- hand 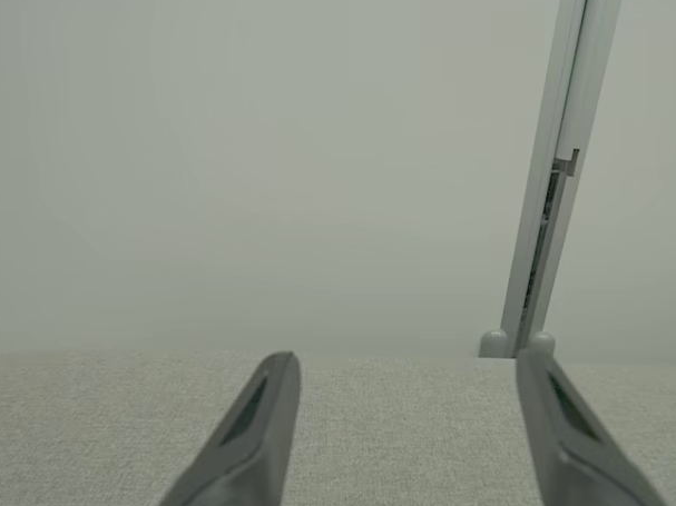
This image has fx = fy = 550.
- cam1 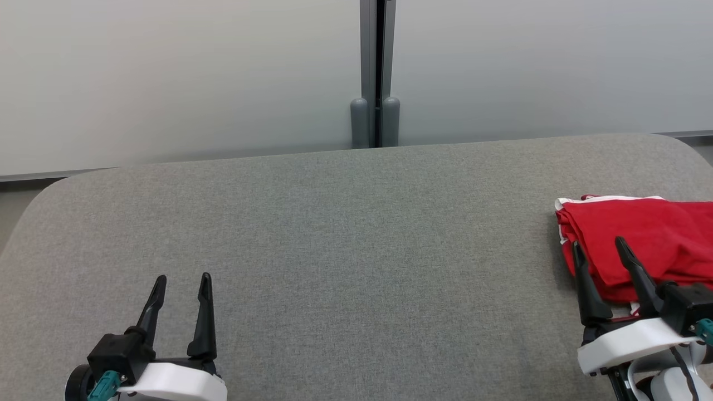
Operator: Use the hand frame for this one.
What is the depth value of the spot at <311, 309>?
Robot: 79.8 cm
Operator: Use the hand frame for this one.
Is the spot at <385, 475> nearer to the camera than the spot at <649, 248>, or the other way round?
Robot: The spot at <385, 475>
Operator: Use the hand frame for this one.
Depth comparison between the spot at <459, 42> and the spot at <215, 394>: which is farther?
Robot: The spot at <459, 42>
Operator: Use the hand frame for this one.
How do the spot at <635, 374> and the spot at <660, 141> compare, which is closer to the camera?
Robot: The spot at <635, 374>
